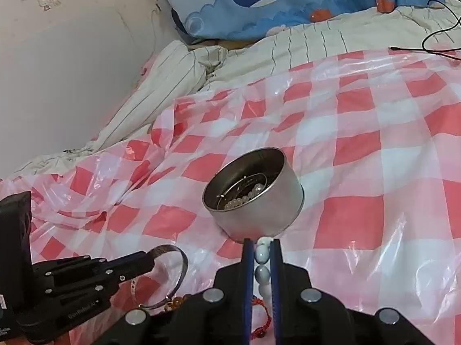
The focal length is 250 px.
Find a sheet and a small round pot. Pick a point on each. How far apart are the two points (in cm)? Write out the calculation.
Sheet: pixel (453, 170), depth: about 16.6 cm
Small round pot: pixel (271, 210), depth: about 22.7 cm
Gap in the image plane: about 15.9 cm
Depth gap = 22.7 - 16.6 = 6.1 cm
Distance = sqrt(gap in the image plane^2 + depth gap^2) = sqrt(15.9^2 + 6.1^2) = 17.0 cm
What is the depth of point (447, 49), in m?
0.372
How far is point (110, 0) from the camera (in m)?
0.838
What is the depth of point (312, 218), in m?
0.218
